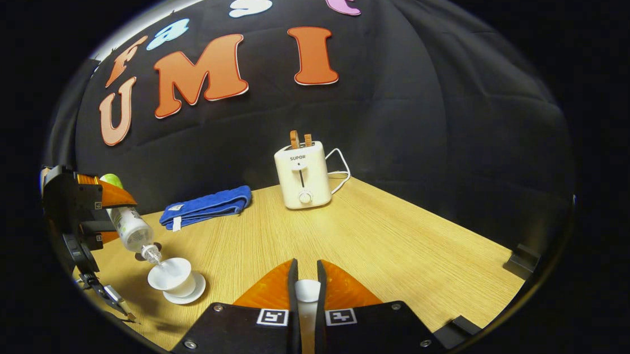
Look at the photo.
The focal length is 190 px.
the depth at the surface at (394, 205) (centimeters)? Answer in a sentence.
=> In this image, the depth of the surface at (394, 205) is roughly 39.7 cm.
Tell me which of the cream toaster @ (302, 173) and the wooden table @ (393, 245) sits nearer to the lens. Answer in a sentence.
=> Looking at the cream toaster @ (302, 173) and the wooden table @ (393, 245), the camera sits closer to the wooden table.
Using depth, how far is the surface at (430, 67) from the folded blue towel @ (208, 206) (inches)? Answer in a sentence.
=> As the crow flies, the surface at (430, 67) to the folded blue towel @ (208, 206) is 40.9 in.
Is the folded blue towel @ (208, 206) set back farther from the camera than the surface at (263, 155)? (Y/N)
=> N.
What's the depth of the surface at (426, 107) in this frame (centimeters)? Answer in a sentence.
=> The camera is separated from the surface at (426, 107) by 57.6 cm.
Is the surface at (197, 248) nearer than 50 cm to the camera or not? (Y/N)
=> Y.
